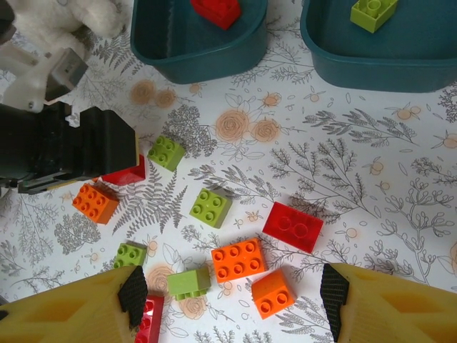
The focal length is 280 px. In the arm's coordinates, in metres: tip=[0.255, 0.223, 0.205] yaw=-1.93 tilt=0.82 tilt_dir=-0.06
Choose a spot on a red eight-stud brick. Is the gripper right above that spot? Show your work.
Red eight-stud brick: pixel (293, 226)
Going straight down, the gripper lands at: (293, 271)
Offset right in the image ≈ 0.005 m
Offset up in the image ≈ 0.039 m
Image right, in the arm's axes = (cos(yaw), sin(yaw)) = (cos(-1.93), sin(-1.93)) = (-0.352, -0.936)
Image up, in the arm's axes = (-sin(yaw), cos(yaw)) = (0.936, -0.352)
Move = offset right · image right + offset up · image up = 0.005 · (-0.352, -0.936) + 0.039 · (0.936, -0.352) = (0.035, -0.018) m
New position = tip + move = (0.255, 0.223) + (0.035, -0.018) = (0.290, 0.205) m
Length of the move = √(0.035² + (-0.018)²) = 0.039 m
Lined up (within 0.02 m)? 0.039 ≥ 0.02, so no
